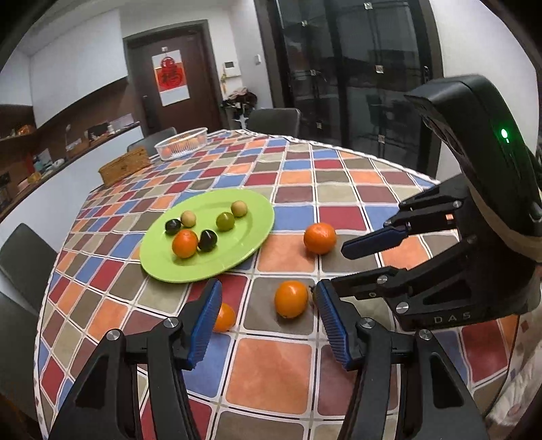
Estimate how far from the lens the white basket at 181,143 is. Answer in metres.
0.790 metres
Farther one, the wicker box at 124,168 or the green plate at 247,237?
the wicker box
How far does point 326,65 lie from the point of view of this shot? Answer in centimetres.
119.7 centimetres
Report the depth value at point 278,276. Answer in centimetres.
23.4 centimetres
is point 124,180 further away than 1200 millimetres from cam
no
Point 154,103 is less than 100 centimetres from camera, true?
no
